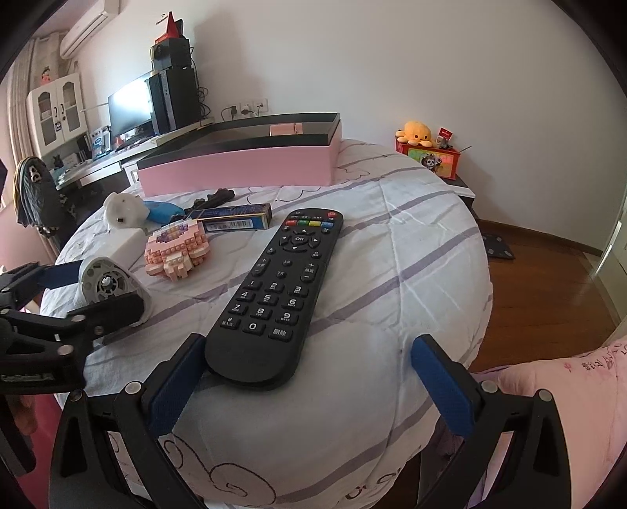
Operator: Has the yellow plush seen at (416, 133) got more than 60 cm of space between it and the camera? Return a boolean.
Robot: True
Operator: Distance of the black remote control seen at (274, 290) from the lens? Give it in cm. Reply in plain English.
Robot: It's about 12.5 cm away.
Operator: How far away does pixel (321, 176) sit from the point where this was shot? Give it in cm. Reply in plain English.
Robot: Its depth is about 24.7 cm.
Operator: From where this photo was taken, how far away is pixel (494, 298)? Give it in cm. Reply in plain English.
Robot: Roughly 95.3 cm.
